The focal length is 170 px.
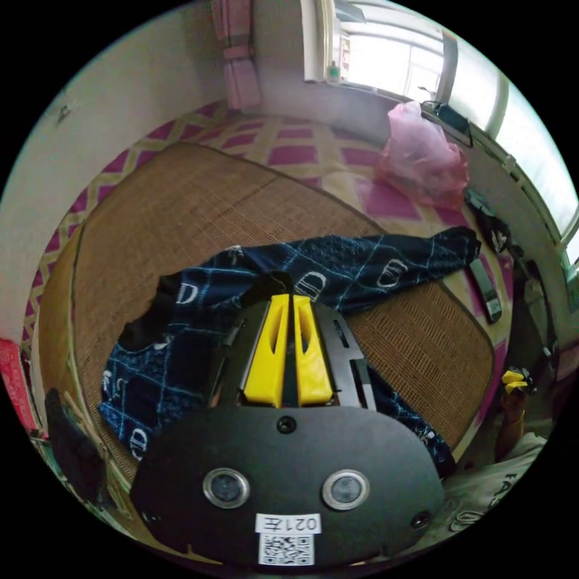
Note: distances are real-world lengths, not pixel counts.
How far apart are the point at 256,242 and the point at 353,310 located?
9.11 inches

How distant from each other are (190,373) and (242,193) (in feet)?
1.47

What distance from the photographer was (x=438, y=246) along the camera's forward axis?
31.8 cm

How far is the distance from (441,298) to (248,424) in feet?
1.31

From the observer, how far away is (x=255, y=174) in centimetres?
45.5

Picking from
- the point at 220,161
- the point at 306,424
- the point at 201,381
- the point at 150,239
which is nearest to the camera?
the point at 306,424

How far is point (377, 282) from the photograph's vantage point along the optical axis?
0.28m

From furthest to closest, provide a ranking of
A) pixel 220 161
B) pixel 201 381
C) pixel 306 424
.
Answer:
pixel 220 161, pixel 201 381, pixel 306 424

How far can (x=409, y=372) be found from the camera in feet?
0.75

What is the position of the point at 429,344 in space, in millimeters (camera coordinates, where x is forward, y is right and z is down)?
(244, 247, 91)

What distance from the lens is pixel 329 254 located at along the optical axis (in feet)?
1.02

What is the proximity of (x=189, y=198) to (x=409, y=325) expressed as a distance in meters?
0.67

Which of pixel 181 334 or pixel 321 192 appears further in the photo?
pixel 321 192

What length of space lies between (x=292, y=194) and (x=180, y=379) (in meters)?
0.48

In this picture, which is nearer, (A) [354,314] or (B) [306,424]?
(B) [306,424]

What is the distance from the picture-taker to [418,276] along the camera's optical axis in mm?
286

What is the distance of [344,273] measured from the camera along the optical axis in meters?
0.29

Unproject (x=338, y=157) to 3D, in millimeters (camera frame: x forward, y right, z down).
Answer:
(495, 163, -505)

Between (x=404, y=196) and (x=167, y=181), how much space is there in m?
0.91

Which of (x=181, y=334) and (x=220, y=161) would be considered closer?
(x=181, y=334)

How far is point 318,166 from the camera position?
0.46 m

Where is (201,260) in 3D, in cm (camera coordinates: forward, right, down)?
(32.5, -19.7, -7.3)

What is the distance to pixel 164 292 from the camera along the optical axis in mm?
285
